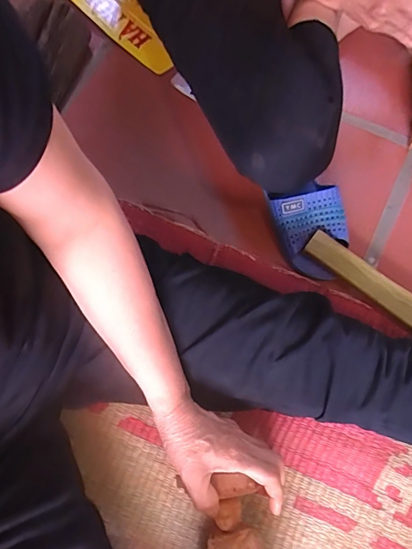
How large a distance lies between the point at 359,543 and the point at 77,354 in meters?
0.380

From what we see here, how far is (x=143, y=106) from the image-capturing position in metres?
0.687

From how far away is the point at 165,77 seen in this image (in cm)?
66.2

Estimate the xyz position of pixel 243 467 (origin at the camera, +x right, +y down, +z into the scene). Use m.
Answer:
(0.038, 0.191, 0.369)

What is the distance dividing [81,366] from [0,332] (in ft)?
0.491

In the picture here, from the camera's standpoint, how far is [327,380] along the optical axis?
1.268 feet

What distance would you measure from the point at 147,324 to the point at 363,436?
298 millimetres

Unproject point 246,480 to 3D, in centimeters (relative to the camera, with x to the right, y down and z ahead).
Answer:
(4.1, 20.7, 37.2)

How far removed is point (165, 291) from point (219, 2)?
372 millimetres

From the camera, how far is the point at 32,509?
375 mm

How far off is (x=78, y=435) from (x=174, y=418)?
0.576ft

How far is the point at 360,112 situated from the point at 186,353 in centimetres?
47.4

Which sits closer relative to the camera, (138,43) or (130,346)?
(130,346)

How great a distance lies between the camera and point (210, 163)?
24.16 inches

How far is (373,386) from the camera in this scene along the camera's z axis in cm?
38.8

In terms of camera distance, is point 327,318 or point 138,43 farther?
point 138,43

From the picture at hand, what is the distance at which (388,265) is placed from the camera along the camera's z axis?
0.540 m

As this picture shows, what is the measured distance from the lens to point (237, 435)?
1.308 ft

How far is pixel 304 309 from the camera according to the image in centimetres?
40.0

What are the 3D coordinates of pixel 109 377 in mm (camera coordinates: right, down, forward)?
(-103, 116, 432)
